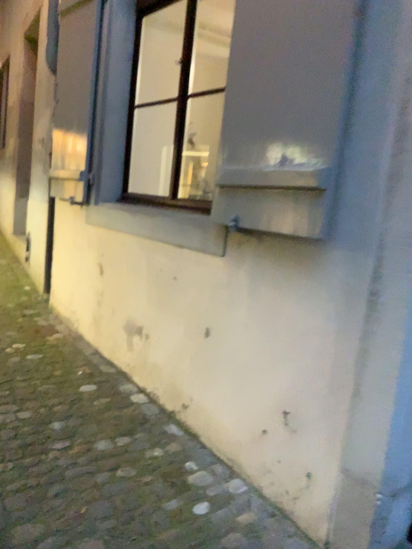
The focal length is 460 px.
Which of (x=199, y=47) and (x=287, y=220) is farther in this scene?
(x=199, y=47)

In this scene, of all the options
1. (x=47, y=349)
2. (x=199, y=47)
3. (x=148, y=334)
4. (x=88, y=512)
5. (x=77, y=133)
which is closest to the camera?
(x=88, y=512)

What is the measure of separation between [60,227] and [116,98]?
3.69 ft

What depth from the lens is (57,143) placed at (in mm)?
3445

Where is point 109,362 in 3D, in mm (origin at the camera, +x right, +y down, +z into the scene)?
(-606, 594, 2885)

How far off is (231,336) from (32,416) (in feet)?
3.55

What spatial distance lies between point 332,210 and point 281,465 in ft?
3.34

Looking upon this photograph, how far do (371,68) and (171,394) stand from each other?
175cm

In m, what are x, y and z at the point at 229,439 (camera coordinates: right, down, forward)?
(0.11, 0.76, 2.03)

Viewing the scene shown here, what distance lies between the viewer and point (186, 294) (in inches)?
89.3

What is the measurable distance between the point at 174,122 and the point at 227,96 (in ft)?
3.36

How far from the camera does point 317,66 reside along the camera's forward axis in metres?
1.53

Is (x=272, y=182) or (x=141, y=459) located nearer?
(x=272, y=182)

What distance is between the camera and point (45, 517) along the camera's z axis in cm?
160

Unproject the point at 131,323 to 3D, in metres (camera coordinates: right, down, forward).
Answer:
(-0.44, 0.33, 2.72)

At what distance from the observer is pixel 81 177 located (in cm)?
313

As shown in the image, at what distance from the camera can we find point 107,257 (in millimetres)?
2941

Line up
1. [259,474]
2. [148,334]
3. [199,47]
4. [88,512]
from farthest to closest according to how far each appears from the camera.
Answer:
[199,47] > [148,334] > [259,474] > [88,512]

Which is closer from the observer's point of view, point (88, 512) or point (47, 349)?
point (88, 512)

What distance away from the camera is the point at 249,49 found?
181cm

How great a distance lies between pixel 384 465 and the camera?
1476mm

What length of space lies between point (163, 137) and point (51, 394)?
1928 mm

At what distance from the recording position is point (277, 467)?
182 cm
